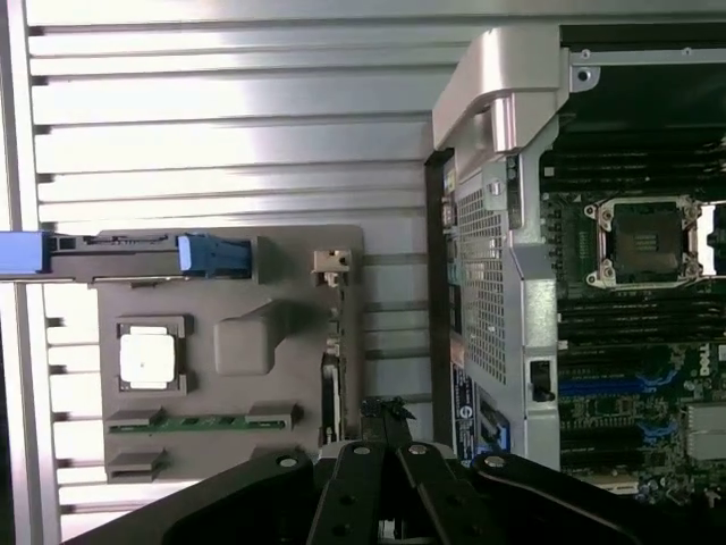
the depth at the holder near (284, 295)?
37.1 cm

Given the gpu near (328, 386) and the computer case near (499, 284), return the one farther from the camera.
The gpu

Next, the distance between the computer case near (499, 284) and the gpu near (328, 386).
13.1 cm

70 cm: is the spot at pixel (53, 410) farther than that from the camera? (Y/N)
N

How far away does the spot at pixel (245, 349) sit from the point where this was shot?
23.1 cm

